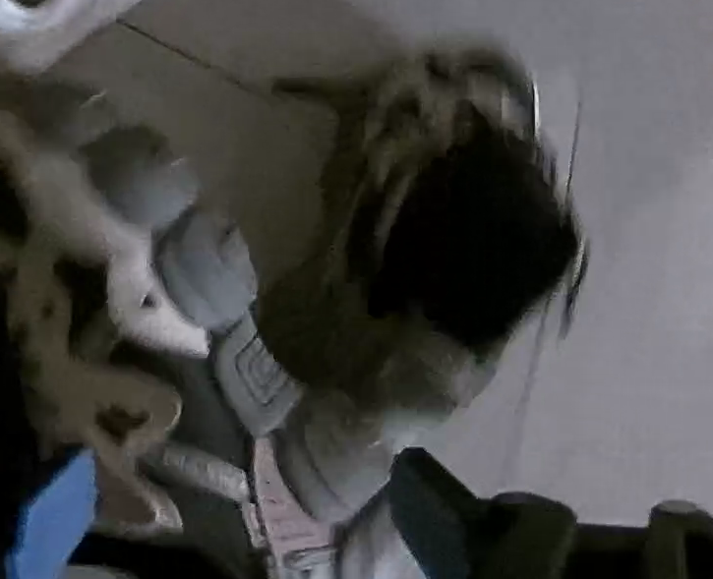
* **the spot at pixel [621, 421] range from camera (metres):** 0.433
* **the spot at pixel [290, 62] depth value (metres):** 0.387
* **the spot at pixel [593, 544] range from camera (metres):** 0.089
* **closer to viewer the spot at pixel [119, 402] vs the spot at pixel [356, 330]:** spot at pixel [119, 402]
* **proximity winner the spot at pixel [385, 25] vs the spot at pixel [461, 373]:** spot at pixel [461, 373]
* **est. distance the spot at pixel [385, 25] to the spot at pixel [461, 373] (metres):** 0.238
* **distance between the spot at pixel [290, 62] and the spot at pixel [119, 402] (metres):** 0.246
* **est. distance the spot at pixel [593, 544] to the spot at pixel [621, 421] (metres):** 0.372
